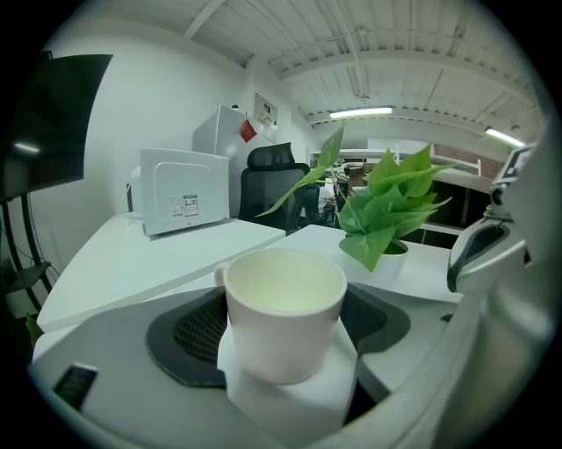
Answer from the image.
1. Say which is nearer to the lens: the surface at (398, 161) or the surface at (399, 230).
The surface at (399, 230)
2. Please give distance of the surface at (398, 161) from the white boxy appliance at pixel (184, 203). Roughly is fine.
Approx. 3.10 metres
3. Could you estimate how far the white boxy appliance at pixel (184, 203) is from the camera? Roughly is fine.
Approx. 0.34 metres
4. Depth to the surface at (206, 267), please. Roughly is fine.
Approx. 0.21 metres
